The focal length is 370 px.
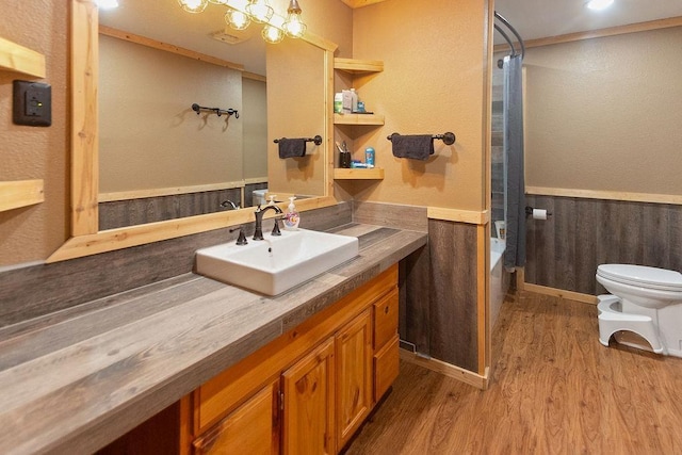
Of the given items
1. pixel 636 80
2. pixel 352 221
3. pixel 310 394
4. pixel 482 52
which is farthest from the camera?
pixel 636 80

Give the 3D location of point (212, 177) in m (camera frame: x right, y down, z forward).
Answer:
(-0.57, -0.22, 1.64)

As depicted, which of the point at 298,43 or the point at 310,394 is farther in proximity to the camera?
the point at 298,43

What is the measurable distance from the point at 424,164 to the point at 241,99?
3.51 feet

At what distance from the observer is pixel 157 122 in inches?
56.1

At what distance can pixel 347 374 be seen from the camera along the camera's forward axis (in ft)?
5.06

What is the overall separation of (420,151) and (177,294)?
1.46 metres

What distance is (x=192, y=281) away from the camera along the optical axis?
4.38ft

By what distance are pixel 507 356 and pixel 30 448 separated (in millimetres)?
2507

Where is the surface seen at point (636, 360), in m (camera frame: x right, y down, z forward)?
(1.88, 0.85, 2.37)

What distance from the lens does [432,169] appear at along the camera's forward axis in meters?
2.14

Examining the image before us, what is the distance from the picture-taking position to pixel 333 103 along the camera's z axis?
2.22 metres

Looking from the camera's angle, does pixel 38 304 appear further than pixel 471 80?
No

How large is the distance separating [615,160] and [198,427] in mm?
3497

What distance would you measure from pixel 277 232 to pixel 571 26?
2893 millimetres

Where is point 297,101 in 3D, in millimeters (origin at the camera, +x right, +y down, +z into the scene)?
(-246, -718, 2121)

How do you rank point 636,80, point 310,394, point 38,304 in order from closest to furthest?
point 38,304 → point 310,394 → point 636,80

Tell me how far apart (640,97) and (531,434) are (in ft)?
8.87

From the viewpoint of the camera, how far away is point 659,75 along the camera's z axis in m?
2.81

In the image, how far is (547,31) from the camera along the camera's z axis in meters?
3.02

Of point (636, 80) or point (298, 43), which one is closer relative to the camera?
point (298, 43)

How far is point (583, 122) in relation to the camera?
311 centimetres

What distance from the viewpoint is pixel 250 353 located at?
961 mm
